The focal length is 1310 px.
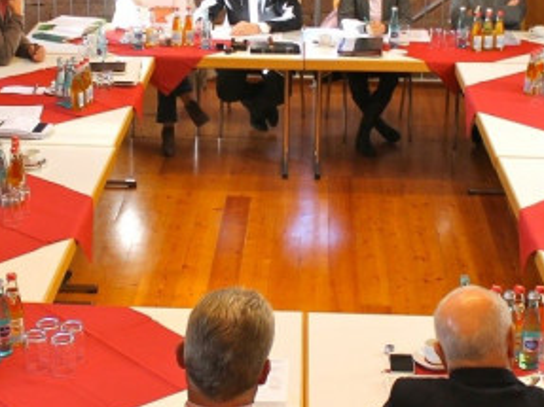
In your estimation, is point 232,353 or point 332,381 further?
point 332,381

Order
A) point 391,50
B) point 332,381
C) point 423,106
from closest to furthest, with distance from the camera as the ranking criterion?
point 332,381
point 391,50
point 423,106

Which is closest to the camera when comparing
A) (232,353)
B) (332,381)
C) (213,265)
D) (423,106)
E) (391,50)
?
(232,353)

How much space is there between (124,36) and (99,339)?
12.6 feet

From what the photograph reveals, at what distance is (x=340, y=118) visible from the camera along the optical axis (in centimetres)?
840

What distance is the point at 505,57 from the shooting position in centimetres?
713

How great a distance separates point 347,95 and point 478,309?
6.06 m

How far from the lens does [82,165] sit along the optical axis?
5.15 meters

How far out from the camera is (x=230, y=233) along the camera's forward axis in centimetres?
645

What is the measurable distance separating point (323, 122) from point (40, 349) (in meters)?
4.86

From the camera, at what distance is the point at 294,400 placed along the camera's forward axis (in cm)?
344

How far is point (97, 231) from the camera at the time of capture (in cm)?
646

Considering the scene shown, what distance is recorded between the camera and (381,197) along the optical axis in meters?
6.99

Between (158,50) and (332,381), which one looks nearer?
(332,381)

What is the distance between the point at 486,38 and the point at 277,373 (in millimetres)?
4074

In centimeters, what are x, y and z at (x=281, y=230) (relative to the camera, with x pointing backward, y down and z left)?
(-651, 13, -5)

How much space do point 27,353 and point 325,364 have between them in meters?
0.82

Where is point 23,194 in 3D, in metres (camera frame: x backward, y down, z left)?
(-4.67, -0.03, 0.88)

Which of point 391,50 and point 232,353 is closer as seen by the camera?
point 232,353

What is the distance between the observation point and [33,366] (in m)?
3.57

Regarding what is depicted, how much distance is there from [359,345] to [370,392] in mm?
275

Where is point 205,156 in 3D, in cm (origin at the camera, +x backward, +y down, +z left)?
(-762, -28, 38)

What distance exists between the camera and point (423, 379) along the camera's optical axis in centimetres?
301
